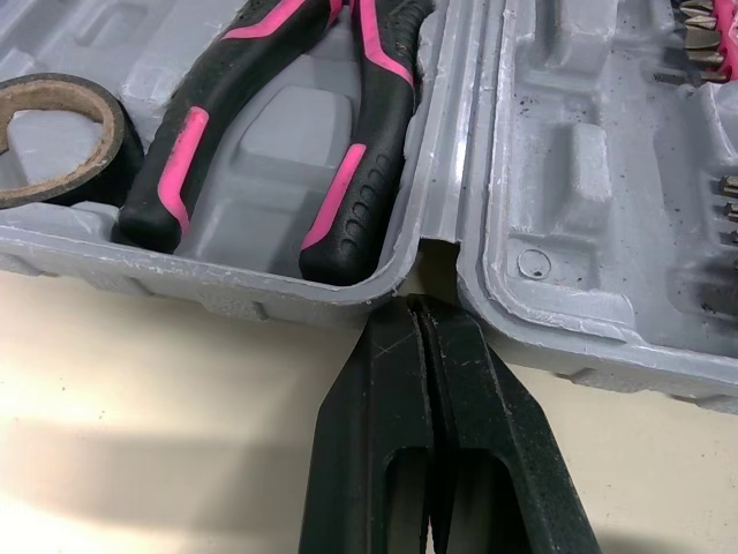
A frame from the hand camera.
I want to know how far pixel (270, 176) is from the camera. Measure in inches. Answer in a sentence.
From the lens, pixel (270, 176) is about 4.3 inches away.
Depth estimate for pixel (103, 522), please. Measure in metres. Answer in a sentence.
Pixel (103, 522) is at a depth of 0.083 metres.
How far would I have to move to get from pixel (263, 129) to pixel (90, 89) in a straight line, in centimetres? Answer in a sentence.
A straight line from pixel (263, 129) to pixel (90, 89) would be 4.3 centimetres long.
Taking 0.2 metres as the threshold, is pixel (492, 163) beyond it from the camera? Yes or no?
No
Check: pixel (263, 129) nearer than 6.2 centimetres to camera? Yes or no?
No
